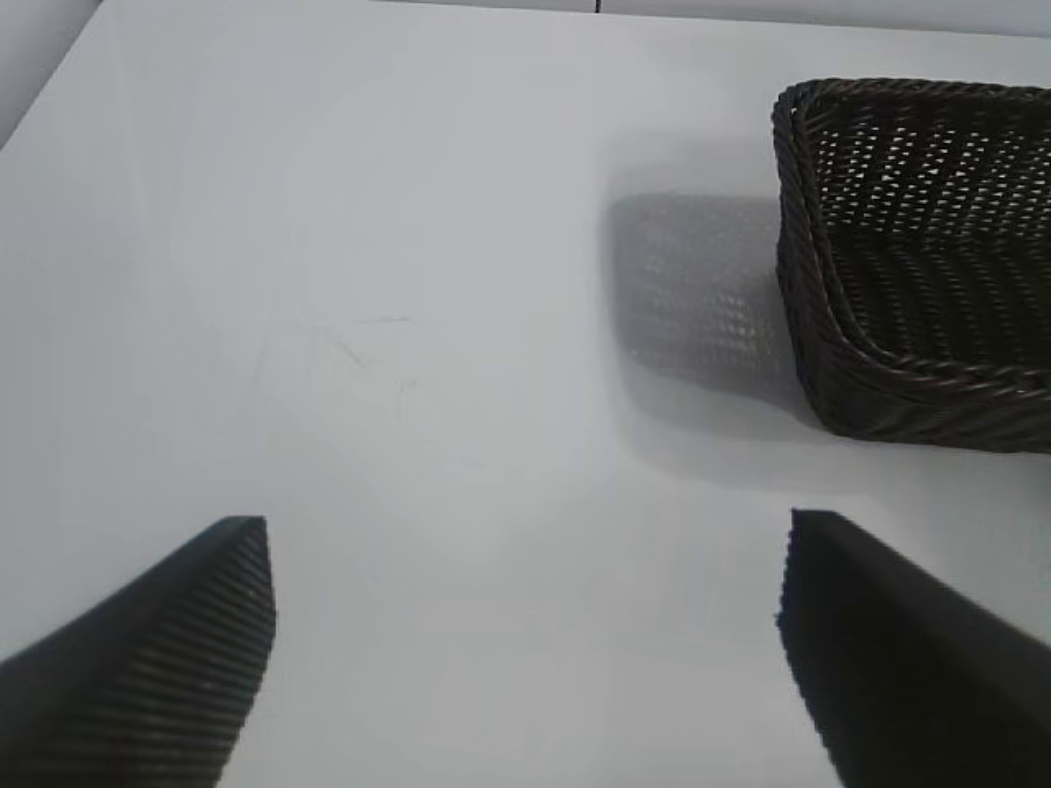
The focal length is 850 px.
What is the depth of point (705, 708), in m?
0.342
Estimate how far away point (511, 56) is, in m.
0.628
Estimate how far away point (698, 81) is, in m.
0.623
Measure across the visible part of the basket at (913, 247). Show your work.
Real span ≈ 19.2 cm
Opposite edges: (912, 81), (912, 442)
Span in pixels = 442 - 81 = 361 px
